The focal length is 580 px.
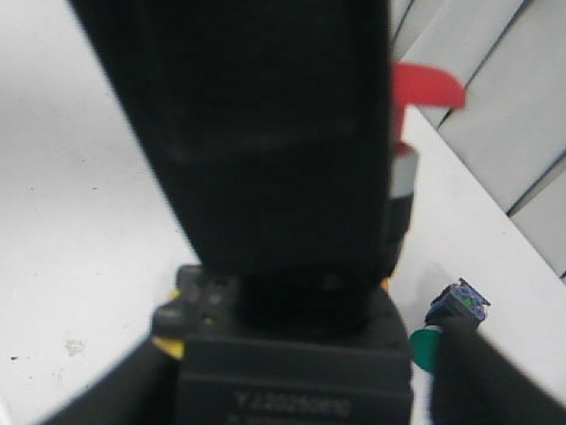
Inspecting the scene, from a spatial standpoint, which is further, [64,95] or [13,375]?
[64,95]

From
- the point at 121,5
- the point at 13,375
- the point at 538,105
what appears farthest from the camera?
the point at 538,105

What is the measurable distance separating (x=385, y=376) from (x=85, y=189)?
0.383 m

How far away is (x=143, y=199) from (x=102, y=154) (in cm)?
4.9

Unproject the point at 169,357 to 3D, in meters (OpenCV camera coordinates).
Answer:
(-0.018, 0.023, 0.095)

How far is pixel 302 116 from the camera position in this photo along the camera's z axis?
63 mm

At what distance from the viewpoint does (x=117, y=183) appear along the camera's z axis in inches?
17.42

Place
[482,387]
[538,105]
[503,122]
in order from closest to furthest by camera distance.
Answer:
[482,387] → [538,105] → [503,122]

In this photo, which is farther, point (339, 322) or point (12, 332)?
point (12, 332)

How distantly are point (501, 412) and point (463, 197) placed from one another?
1.743 ft

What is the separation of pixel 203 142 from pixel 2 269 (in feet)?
1.151

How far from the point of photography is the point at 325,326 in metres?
0.087

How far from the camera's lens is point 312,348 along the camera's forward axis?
0.266 ft

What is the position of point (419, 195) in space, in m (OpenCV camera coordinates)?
(0.133, -0.016, 0.562)

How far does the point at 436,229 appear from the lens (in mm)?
543

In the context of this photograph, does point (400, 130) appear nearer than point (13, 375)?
Yes

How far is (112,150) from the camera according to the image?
1.506 feet

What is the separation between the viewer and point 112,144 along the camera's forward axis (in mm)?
462

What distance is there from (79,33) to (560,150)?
440mm

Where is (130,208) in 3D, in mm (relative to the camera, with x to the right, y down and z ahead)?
(-110, -2, 432)

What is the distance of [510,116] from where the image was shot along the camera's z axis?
0.555 meters

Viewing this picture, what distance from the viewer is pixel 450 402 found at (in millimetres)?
98

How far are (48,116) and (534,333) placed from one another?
17.43 inches
